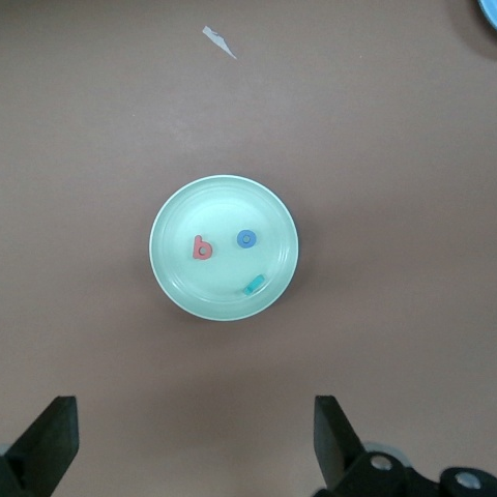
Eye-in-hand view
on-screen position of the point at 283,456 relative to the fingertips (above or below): below
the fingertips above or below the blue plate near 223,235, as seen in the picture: below
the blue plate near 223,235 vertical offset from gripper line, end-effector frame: up by 0.052 m
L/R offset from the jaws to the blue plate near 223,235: right by 0.010 m
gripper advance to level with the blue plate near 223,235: 0.391 m
